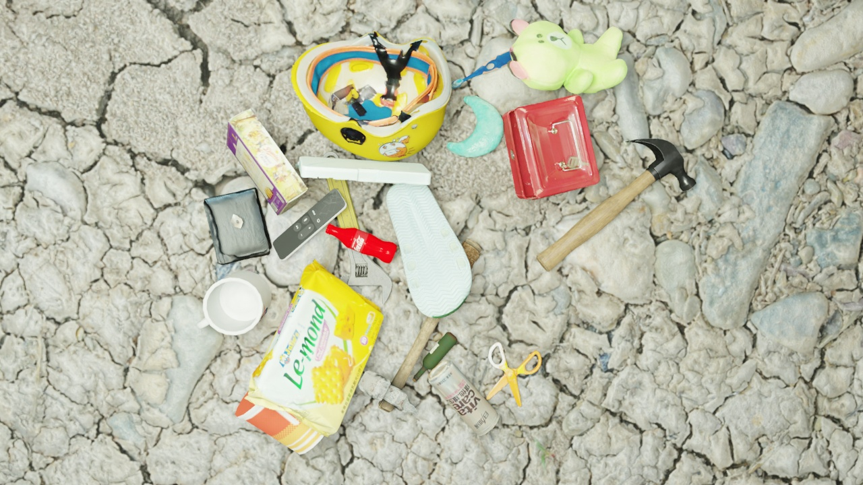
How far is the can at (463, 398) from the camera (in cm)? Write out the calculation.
Opposite edges: (435, 366), (492, 429)
Actual size across the line of sight ≈ 14.8 cm
Size in pixels = √((492 − 435)² + (429 − 366)²) = 85 px
Focal length ≈ 620 px
Depth = focal length × actual size / size in pixels = 620 × 14.8 / 85 = 108.0 cm
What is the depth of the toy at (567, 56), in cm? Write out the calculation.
Opposite edges: (510, 53), (626, 65)
Actual size across the line of sight ≈ 19.2 cm
Size in pixels = √((626 − 510)² + (65 − 53)²) = 117 px
Depth = focal length × actual size / size in pixels = 620 × 19.2 / 117 = 101.7 cm
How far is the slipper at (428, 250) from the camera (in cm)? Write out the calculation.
Opposite edges: (414, 184), (448, 315)
Actual size across the line of sight ≈ 22.3 cm
Size in pixels = √((448 − 414)² + (315 − 184)²) = 135 px
Depth = focal length × actual size / size in pixels = 620 × 22.3 / 135 = 102.4 cm
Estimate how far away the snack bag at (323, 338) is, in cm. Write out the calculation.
Opposite edges: (322, 266), (255, 404)
Actual size across the line of sight ≈ 24.3 cm
Size in pixels = √((322 − 255)² + (404 − 266)²) = 153 px
Depth = focal length × actual size / size in pixels = 620 × 24.3 / 153 = 98.5 cm
